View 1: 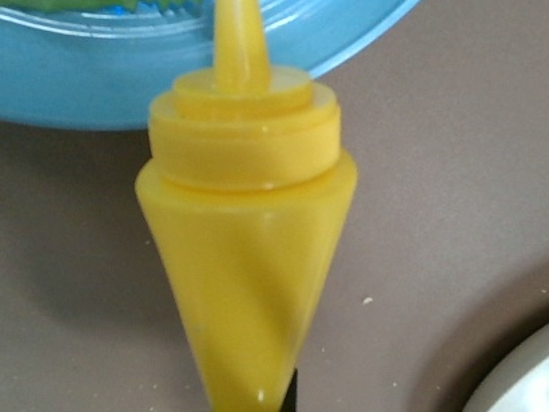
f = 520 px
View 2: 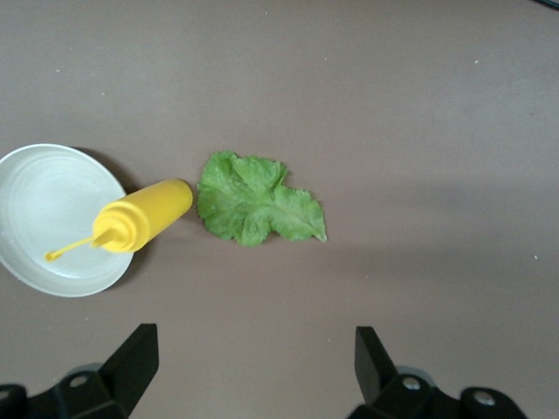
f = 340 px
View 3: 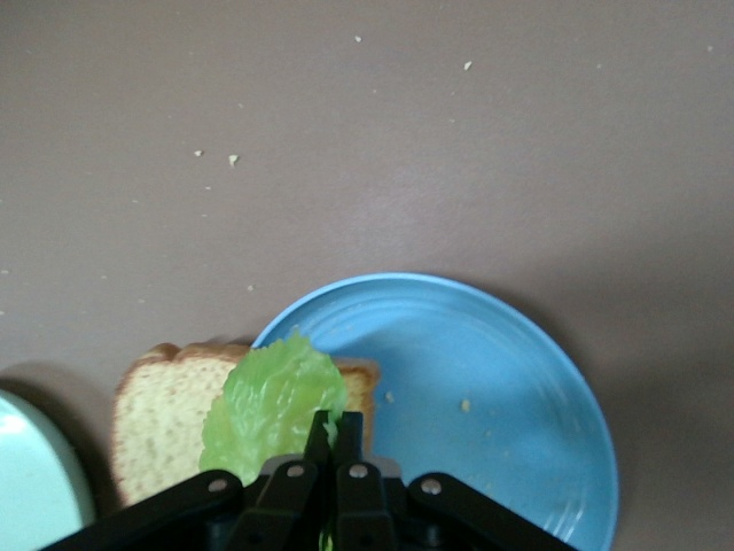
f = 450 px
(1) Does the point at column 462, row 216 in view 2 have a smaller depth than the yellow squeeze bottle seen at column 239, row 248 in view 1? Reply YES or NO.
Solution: NO
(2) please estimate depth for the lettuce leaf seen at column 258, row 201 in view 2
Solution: ~16.2 inches
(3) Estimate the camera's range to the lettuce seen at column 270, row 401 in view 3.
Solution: ~6.2 inches
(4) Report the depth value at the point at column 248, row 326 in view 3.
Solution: ~10.8 inches
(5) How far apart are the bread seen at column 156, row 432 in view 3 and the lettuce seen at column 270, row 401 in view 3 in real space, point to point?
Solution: ~4.3 inches
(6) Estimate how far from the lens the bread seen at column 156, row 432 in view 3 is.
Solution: ~9.0 inches
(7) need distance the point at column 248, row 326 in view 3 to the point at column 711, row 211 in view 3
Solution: ~9.8 inches
